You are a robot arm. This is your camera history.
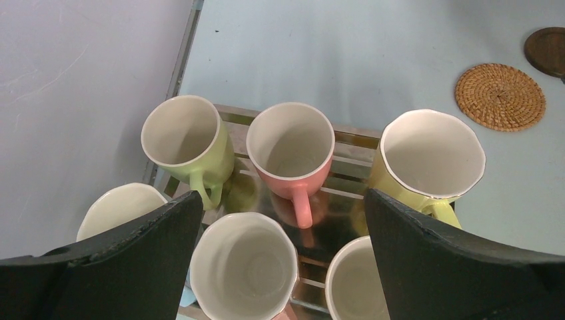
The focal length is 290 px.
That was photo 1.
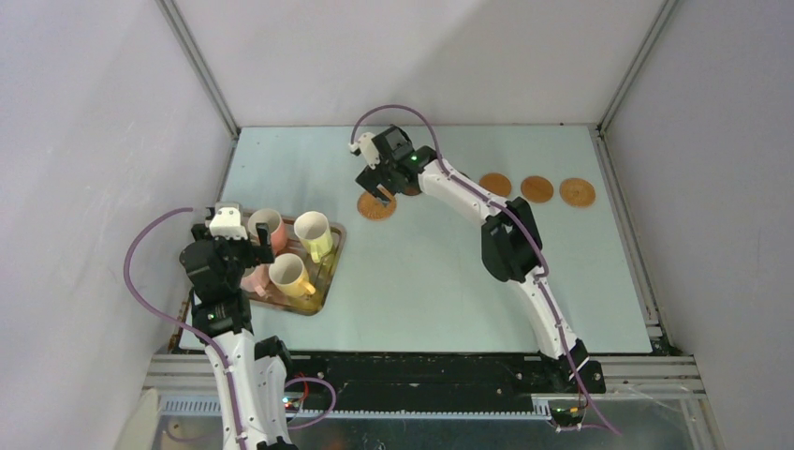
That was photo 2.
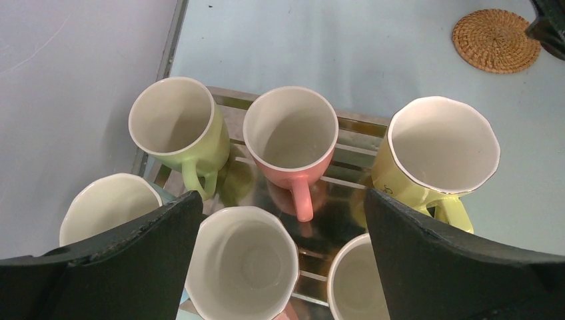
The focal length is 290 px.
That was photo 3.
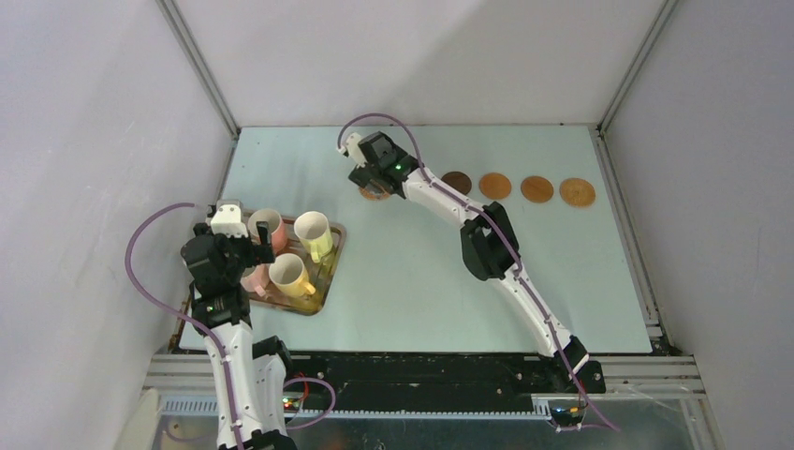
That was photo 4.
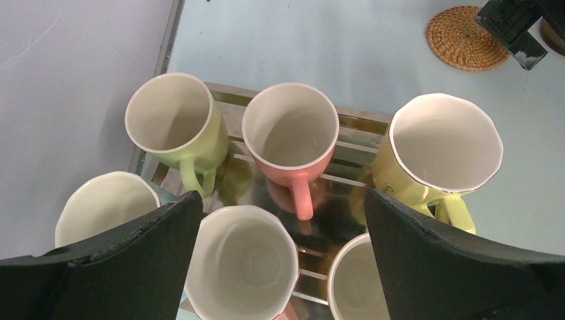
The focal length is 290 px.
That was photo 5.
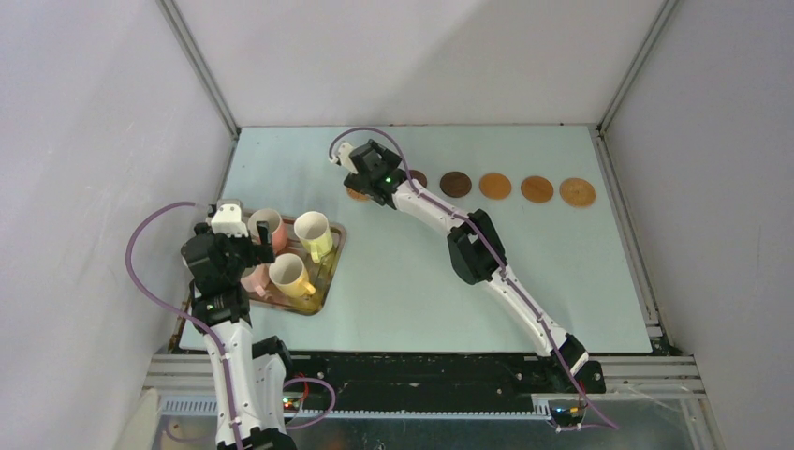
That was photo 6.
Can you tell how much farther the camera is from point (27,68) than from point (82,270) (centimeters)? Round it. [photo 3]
20

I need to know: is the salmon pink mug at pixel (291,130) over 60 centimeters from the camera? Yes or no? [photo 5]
No

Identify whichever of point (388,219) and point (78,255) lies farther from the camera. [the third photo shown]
point (388,219)

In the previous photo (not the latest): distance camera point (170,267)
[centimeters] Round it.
11

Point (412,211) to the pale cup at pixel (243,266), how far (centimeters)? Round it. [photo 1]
25

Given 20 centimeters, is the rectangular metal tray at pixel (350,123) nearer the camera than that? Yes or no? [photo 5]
No

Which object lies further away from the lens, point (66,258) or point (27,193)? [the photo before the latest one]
point (27,193)

